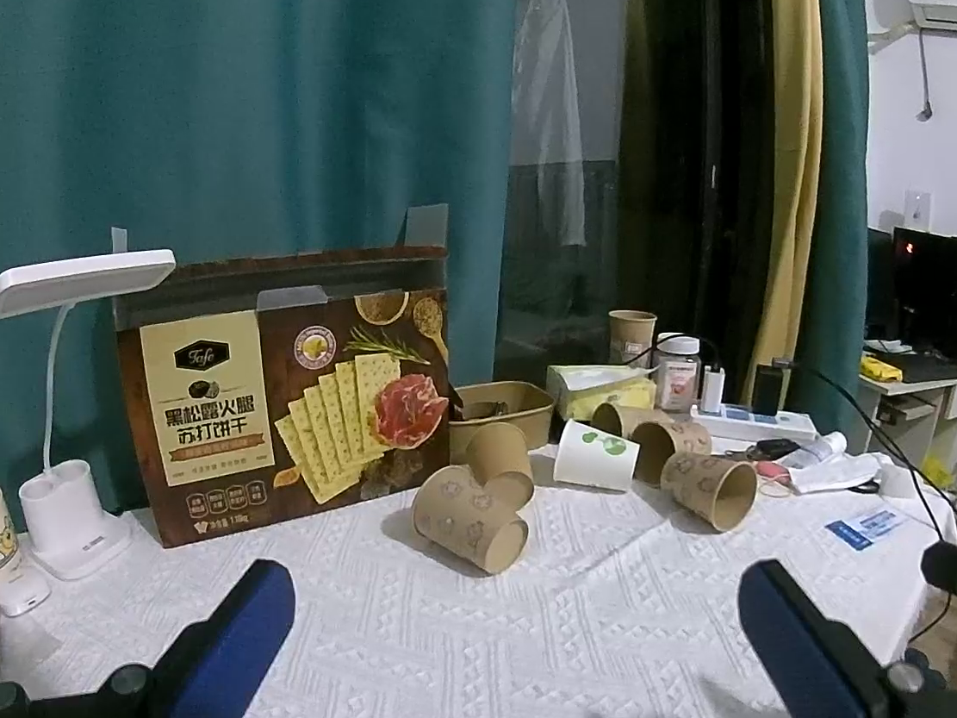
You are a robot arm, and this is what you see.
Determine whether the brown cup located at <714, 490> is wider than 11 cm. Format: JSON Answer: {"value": false}
